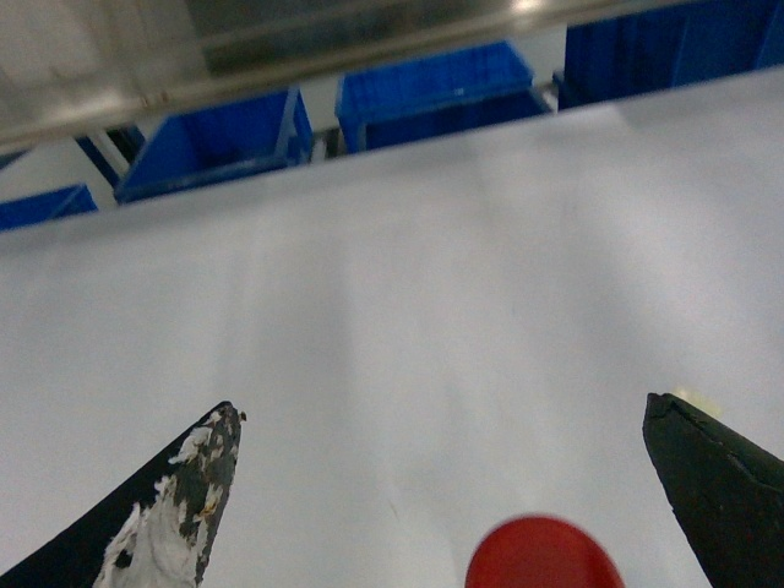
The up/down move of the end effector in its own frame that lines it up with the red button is 4.0 cm down.
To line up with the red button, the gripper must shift right.
